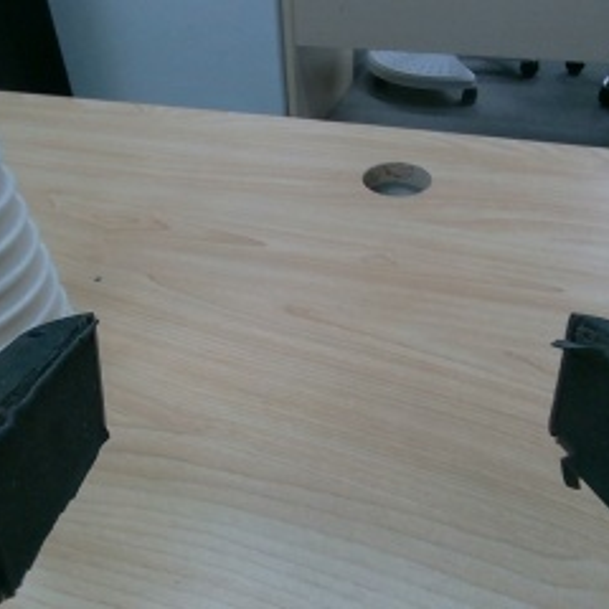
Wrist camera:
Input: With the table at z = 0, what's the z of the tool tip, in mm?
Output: The drop is 125 mm.
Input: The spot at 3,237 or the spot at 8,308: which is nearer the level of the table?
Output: It's the spot at 8,308.
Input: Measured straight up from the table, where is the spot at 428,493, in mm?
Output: It's 0 mm up.
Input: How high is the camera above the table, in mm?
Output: The camera is at 206 mm.
